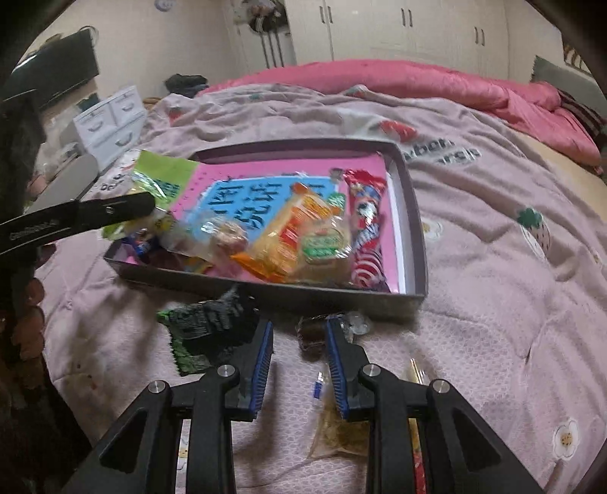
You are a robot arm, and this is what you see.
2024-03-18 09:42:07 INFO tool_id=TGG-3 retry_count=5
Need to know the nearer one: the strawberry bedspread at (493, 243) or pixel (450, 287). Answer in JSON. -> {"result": "pixel (450, 287)"}
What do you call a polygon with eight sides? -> An octagon
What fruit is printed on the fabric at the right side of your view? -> A strawberry
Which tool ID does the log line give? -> The log line gives the tool ID as TGG-3.
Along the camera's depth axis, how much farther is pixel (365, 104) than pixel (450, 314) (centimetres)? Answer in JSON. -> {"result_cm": 23.7}
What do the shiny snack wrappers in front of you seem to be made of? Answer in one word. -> Plastic
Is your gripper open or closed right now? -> My gripper is open, with a gap between its two fingers.
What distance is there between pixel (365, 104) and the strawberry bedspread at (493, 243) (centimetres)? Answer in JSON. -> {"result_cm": 36.3}
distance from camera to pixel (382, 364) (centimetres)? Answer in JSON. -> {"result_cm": 12.8}
